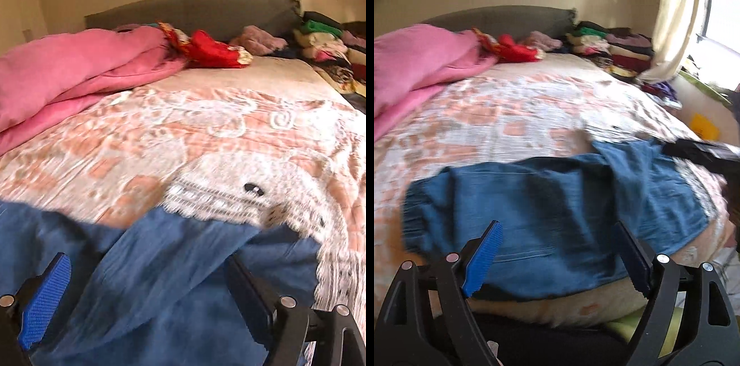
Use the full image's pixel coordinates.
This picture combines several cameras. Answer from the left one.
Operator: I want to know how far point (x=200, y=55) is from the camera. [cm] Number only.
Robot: 91
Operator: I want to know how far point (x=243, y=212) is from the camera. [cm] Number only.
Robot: 25
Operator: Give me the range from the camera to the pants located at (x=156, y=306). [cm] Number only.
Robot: 15
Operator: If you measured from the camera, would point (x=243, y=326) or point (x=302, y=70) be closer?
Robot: point (x=243, y=326)
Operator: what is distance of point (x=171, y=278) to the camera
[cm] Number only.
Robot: 18
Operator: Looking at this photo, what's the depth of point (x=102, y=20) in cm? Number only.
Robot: 172
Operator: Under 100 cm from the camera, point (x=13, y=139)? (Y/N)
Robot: Y
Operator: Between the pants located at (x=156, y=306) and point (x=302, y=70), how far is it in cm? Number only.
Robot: 126
